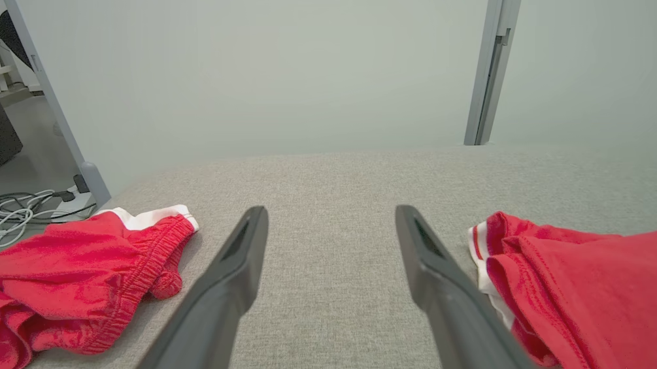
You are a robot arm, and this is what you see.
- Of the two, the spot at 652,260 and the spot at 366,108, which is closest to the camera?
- the spot at 652,260
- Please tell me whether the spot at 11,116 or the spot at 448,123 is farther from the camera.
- the spot at 11,116
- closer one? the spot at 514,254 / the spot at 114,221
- the spot at 514,254
